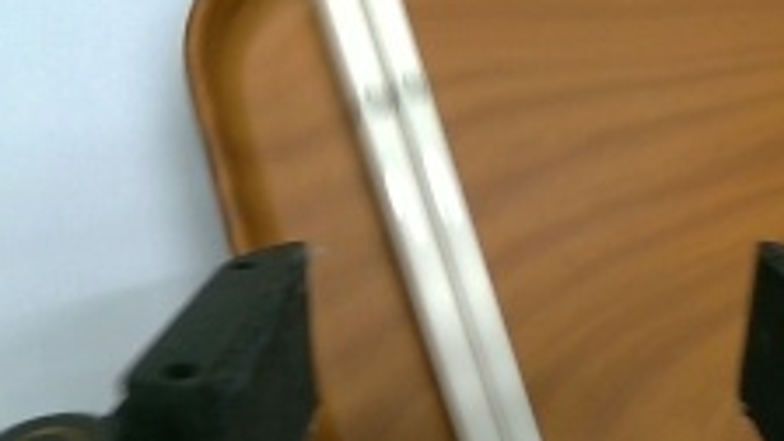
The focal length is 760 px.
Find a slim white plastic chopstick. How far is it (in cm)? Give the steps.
Pixel: (362, 15)
Opposite edges: (431, 353), (504, 330)
Apparent size = sqrt((504 - 431)^2 + (353 - 330)^2) = 77 px
Actual size: about 1.4 cm
Depth = focal length * actual size / apparent size = 760 * 1.4 / 77 = 13.8 cm
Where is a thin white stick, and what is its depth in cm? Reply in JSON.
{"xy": [432, 155], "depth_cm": 14.1}
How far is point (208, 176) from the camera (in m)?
0.14
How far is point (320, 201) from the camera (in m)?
0.14
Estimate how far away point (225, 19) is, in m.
0.14
